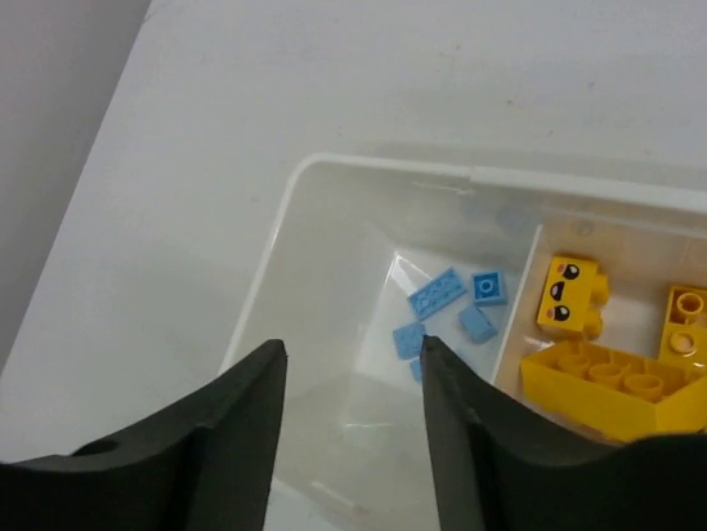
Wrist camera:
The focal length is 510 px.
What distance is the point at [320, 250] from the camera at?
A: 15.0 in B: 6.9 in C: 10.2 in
C
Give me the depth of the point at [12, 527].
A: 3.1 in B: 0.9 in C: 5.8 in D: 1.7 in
D
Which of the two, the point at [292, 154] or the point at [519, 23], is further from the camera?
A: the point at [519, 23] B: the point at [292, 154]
B
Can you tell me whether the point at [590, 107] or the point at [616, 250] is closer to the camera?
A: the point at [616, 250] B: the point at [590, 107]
A
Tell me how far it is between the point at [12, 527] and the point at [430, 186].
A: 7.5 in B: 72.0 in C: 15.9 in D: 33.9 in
A
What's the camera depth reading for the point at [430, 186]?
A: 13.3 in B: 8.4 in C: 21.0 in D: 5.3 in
B
